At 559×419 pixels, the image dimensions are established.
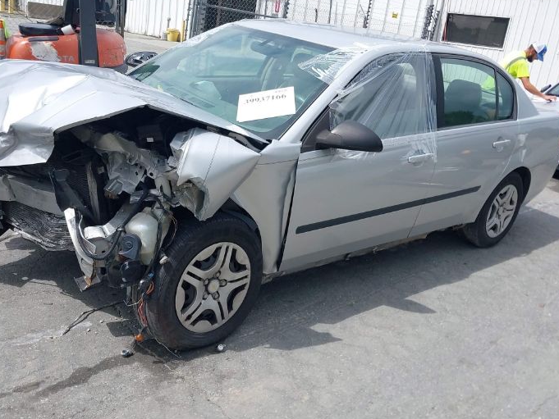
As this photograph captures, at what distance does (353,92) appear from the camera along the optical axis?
11.9ft

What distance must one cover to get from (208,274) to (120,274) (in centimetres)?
48

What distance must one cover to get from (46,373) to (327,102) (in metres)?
2.16

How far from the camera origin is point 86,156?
3256 mm

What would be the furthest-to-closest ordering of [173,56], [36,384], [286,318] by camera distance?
[173,56] > [286,318] > [36,384]

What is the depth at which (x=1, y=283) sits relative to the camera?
11.9 feet

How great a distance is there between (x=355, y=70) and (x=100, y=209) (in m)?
1.78

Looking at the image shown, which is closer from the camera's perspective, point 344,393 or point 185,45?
point 344,393

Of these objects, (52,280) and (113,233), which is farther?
(52,280)

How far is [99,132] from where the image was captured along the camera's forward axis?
316 centimetres

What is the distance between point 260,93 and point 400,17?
11781 millimetres

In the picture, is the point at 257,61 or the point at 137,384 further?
the point at 257,61

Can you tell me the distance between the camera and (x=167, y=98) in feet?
10.8

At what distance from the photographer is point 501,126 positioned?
4820 mm

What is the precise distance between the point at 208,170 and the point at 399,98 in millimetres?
1731

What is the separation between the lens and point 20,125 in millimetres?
2909

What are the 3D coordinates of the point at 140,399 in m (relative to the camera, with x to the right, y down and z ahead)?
(-0.67, 0.93, 2.80)

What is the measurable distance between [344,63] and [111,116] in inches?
59.6

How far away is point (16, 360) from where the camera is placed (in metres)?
2.96

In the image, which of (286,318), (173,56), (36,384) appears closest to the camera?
(36,384)

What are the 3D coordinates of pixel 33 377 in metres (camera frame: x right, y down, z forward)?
(-1.23, 0.84, 2.85)

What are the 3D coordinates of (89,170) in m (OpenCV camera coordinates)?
(-1.06, -0.22, 3.18)

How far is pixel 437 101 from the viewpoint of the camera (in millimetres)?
4227
